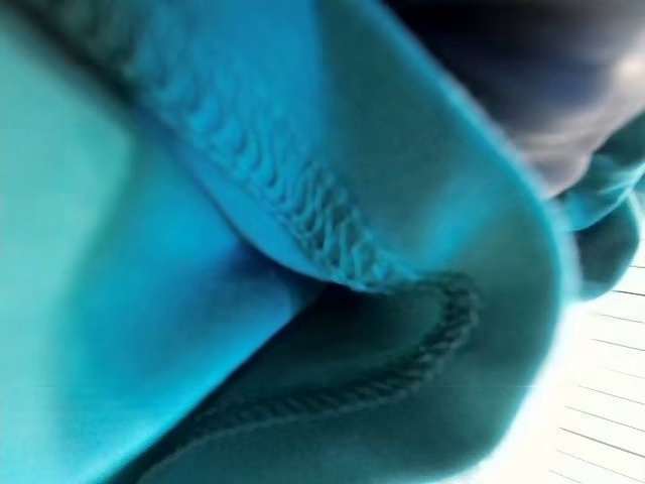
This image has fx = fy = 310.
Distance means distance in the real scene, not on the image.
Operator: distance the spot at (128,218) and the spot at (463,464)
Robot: approximately 8.2 centimetres
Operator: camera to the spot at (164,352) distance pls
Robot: approximately 6.6 centimetres
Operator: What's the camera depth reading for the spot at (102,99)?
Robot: approximately 5.4 centimetres
